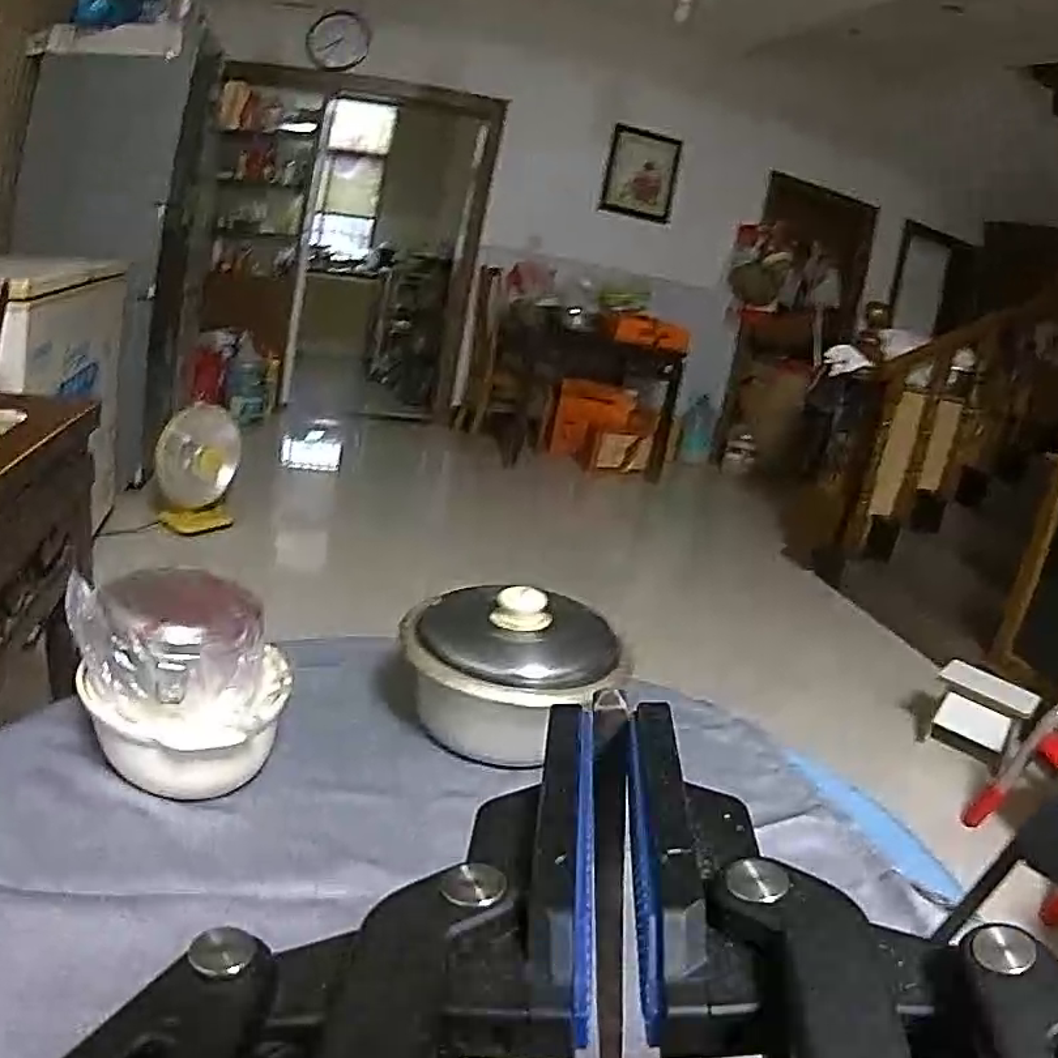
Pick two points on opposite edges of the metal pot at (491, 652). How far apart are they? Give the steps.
Actual span ≈ 18.2 cm
Opposite edges: (430, 733), (566, 597)
Apparent span = sqrt((566 - 430)^2 + (733 - 597)^2) = 192 px
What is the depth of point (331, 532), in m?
2.82
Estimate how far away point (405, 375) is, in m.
5.07
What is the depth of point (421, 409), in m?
5.07
